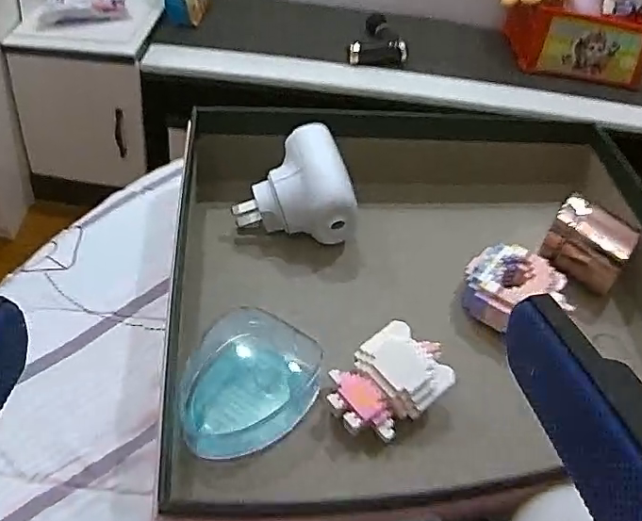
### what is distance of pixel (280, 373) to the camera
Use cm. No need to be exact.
28

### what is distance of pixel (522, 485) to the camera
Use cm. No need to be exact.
20

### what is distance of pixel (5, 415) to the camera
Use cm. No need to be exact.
24

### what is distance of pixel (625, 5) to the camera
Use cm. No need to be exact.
114

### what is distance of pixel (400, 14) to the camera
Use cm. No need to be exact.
129

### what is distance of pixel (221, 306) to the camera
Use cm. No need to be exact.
30

